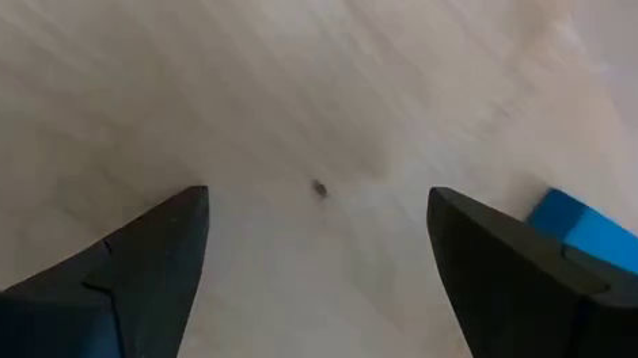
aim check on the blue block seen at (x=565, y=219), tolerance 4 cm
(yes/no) No.
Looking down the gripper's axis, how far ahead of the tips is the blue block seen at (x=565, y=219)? 0.6 in.
